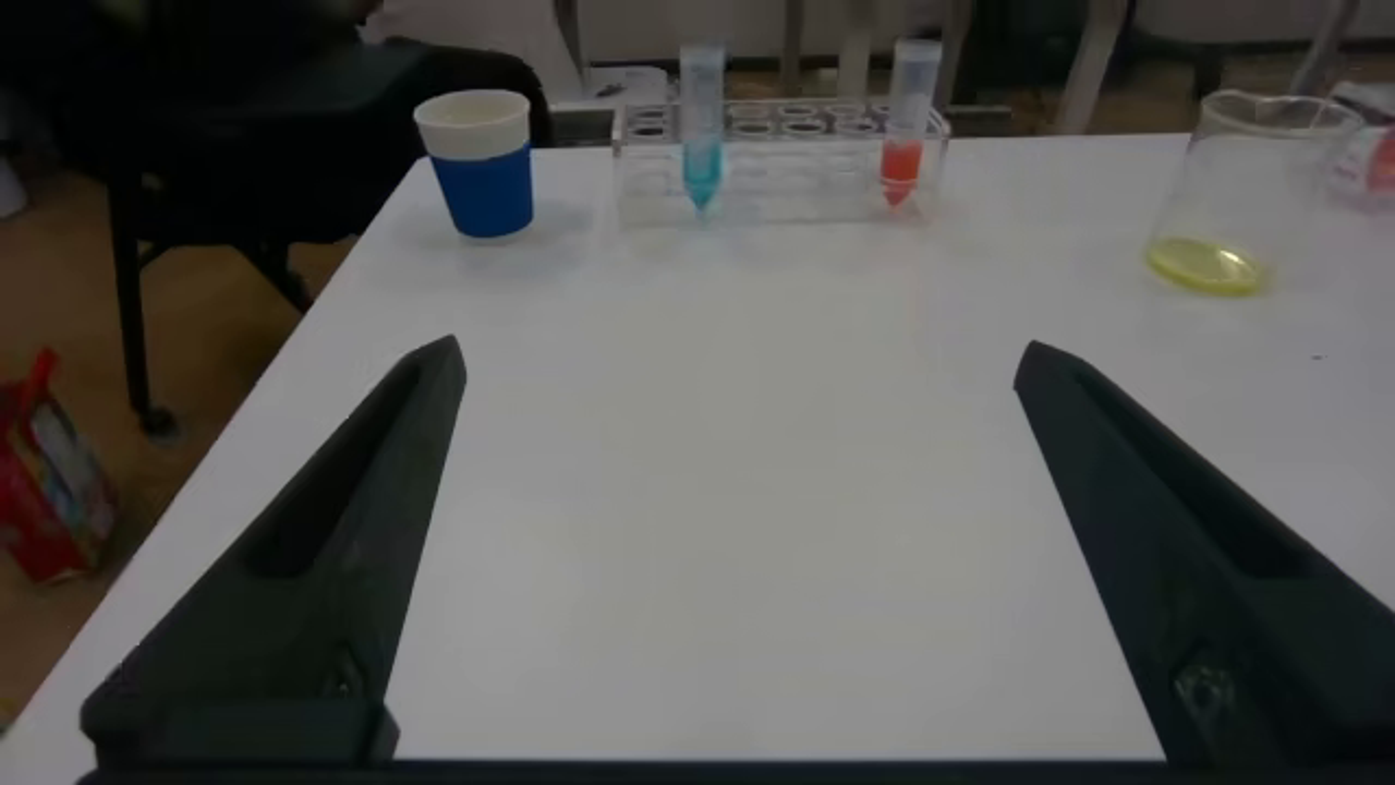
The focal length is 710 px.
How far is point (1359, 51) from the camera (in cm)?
327.9
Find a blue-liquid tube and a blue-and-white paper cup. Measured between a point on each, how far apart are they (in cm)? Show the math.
Blue-liquid tube: at (700, 57), depth ≈ 46.7 cm
Blue-and-white paper cup: at (487, 153), depth ≈ 46.7 cm
Offset across the image ≈ 15.6 cm
Depth offset = 46.7 - 46.7 = 0.0 cm
Total distance = √(offset across the image² + depth offset²) = √(15.6² + 0.0²) = 15.6 cm
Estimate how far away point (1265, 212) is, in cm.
40.7
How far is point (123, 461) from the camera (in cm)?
138.1
